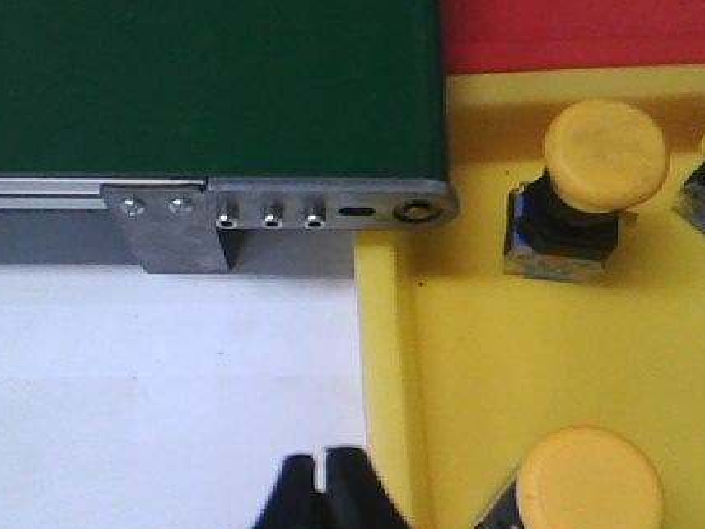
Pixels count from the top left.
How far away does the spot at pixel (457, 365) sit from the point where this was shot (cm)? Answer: 30.5 centimetres
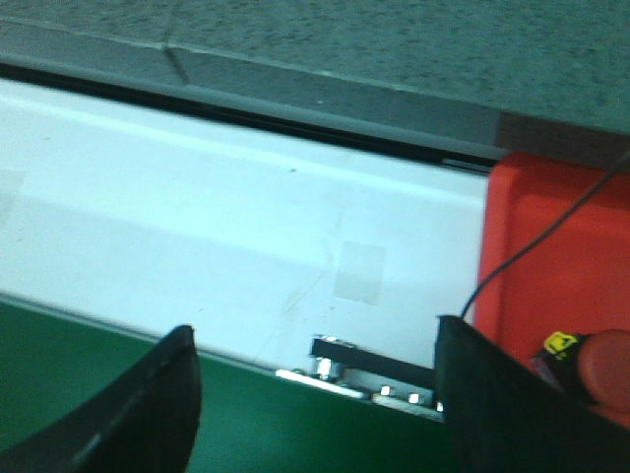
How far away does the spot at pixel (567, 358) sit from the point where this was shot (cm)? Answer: 25.8 centimetres
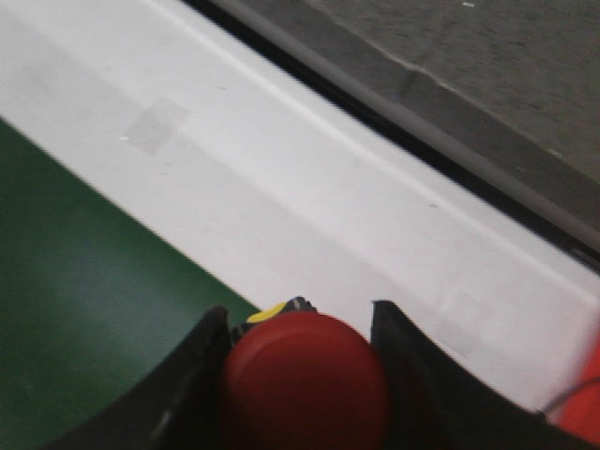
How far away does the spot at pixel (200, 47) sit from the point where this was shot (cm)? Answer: 38.3 centimetres
